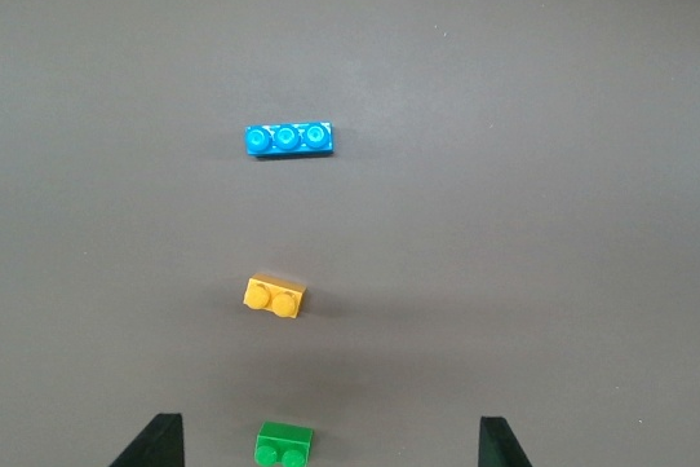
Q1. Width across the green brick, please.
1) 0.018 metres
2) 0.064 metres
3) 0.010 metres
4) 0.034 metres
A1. 2

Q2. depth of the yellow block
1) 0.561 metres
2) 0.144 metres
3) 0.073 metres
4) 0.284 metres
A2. 1

